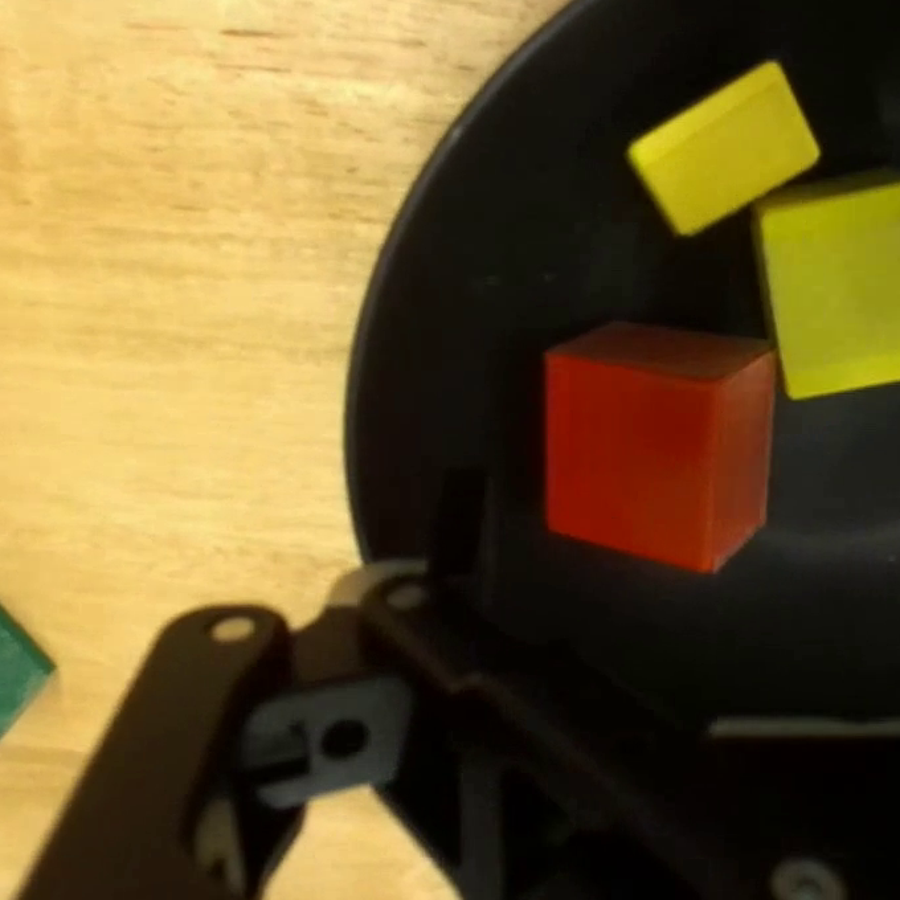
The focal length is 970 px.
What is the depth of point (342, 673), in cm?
11.1
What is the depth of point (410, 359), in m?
0.157
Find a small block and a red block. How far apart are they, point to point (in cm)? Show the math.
Small block: pixel (727, 144), depth: about 16.1 cm
Red block: pixel (637, 451), depth: about 16.8 cm
Offset in the image plane: about 5.3 cm
Depth offset = 16.8 - 16.1 = 0.7 cm
Straight-line distance = sqrt(offset in the image plane^2 + depth offset^2) = sqrt(5.3^2 + 0.7^2) = 5.3 cm
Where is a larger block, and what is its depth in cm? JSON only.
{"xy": [849, 293], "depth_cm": 16.8}
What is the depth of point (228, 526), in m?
0.234
